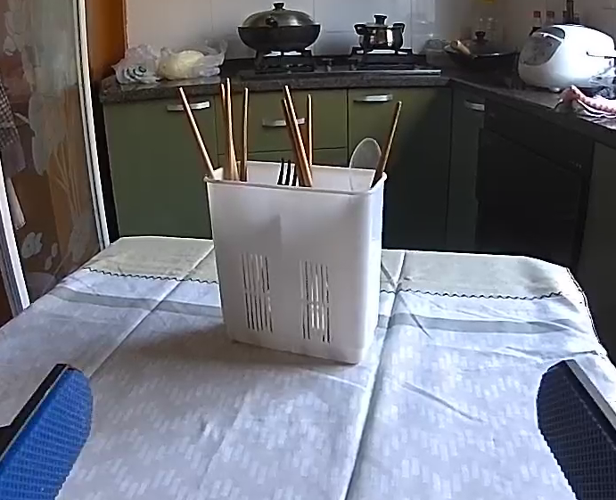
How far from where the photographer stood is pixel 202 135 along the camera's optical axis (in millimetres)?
1902

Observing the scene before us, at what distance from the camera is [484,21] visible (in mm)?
2259

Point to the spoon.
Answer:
(364,152)

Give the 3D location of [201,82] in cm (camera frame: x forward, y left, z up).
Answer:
(188.3, 38.1, 59.8)

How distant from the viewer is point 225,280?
48.7cm

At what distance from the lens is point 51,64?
1.36m

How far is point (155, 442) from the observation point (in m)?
0.38

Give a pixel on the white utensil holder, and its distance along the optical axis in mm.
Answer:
[297,257], 446 mm

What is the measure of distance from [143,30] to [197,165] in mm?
777

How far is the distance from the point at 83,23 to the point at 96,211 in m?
0.66

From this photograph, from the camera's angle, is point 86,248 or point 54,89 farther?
point 86,248

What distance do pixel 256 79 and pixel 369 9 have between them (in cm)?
77.8

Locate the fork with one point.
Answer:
(286, 172)

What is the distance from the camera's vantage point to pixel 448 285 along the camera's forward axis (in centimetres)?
60.0

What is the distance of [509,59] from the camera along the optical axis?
2004mm

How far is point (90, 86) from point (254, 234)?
155.1 centimetres

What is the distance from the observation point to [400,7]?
90.80 inches

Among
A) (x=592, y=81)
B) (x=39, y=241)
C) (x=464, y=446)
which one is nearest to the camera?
(x=464, y=446)

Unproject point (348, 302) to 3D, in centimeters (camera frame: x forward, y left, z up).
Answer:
(44.7, -3.3, -4.3)

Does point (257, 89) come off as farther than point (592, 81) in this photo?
Yes

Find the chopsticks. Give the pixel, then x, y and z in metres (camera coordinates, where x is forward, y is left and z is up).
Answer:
(232, 159), at (0.487, 0.068, 0.081)
